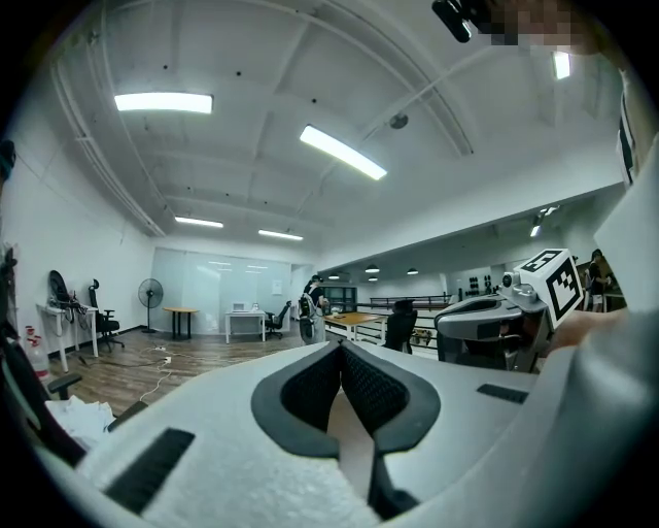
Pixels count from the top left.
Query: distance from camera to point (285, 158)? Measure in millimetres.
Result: 2696 mm.
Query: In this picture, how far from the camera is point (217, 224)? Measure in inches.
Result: 128.8 in.
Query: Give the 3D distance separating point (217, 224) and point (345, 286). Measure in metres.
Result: 4.673 m.
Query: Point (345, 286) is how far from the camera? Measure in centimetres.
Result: 599.8 cm.
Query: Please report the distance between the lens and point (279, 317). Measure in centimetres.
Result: 420.9 cm.
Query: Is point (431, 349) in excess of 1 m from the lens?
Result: Yes.
